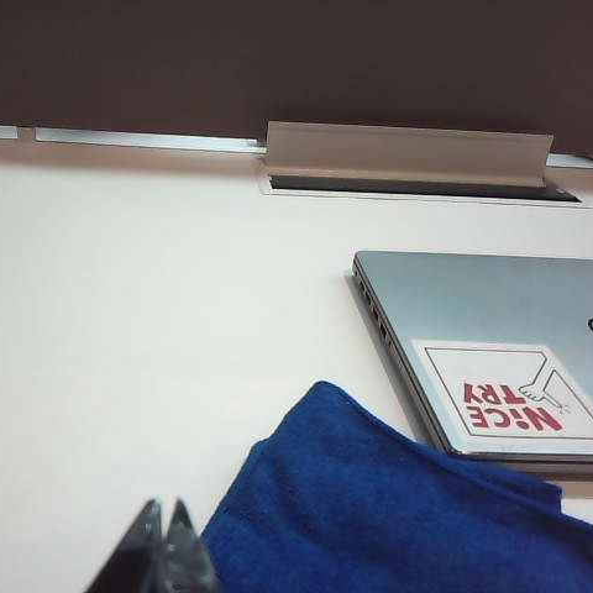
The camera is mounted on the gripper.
**does the soft royal-blue microfibre rag at pixel [395, 520] fall within 9 centimeters of gripper tips
Return a boolean.**
false

**Does the TCP fall short of the glossy paper-like sticker at pixel [513, 393] after 31 centimeters along its heading? Return a boolean.**
false

**Quick sanity check: is the thin silver-grey laptop at pixel [494, 347] closer than 14 centimeters to the end effector tips? Return a boolean.**
false

**Which way must you shift to be aligned with the glossy paper-like sticker at pixel [513, 393]: left or right?**
Should be right.

